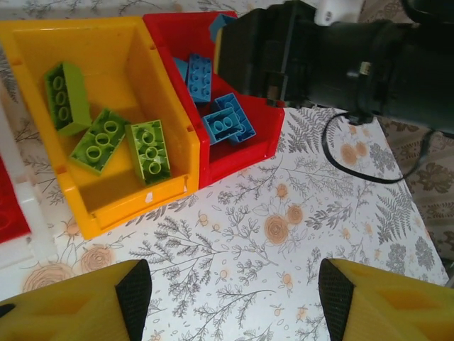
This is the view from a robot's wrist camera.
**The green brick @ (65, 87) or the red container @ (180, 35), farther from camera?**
The red container.

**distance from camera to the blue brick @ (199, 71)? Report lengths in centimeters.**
About 35.0 centimeters.

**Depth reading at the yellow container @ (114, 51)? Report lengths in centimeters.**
About 28.4 centimeters.

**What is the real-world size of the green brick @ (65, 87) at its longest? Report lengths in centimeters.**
About 6.8 centimeters.

